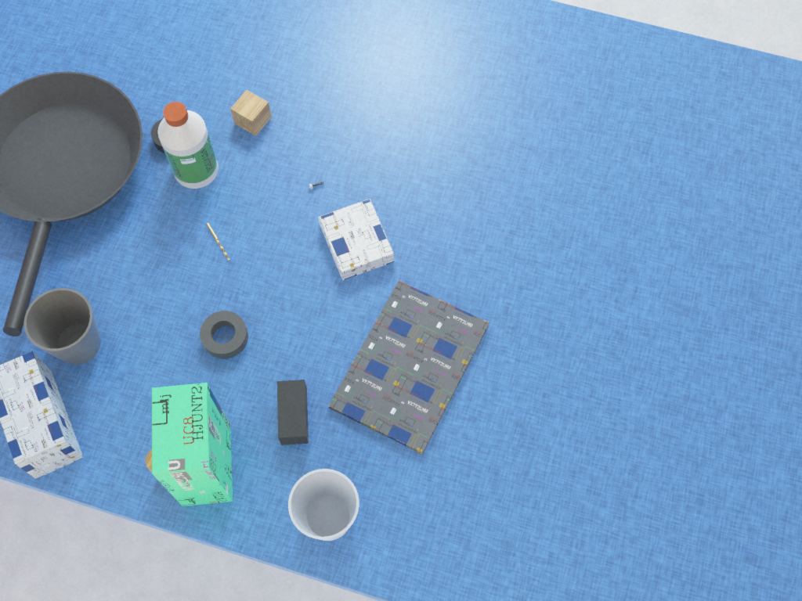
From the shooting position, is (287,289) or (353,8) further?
(353,8)

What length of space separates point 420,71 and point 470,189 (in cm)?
20.9

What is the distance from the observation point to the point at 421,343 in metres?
1.368

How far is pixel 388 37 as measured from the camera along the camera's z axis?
5.153 ft

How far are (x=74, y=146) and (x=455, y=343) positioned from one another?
0.614 meters

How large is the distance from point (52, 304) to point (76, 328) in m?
0.059

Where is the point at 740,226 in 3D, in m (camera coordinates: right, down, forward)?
(0.464, -0.101, 1.443)

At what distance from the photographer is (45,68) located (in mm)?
1554

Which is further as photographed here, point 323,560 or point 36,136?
point 36,136

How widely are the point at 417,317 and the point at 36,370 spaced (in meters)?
0.481

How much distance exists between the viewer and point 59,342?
138.0 cm

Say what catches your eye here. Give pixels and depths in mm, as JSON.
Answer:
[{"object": "cube", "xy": [251, 113], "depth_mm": 1476}, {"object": "cup", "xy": [63, 325], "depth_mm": 1382}]

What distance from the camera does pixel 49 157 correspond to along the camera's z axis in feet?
4.889

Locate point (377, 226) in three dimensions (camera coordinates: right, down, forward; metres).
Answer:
(-0.031, -0.099, 1.417)

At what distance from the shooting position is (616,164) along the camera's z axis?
148.2cm

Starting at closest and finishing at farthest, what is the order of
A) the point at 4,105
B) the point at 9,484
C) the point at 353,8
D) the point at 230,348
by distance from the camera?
the point at 230,348 → the point at 4,105 → the point at 353,8 → the point at 9,484

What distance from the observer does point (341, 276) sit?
4.605 feet

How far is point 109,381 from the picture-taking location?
1.363m
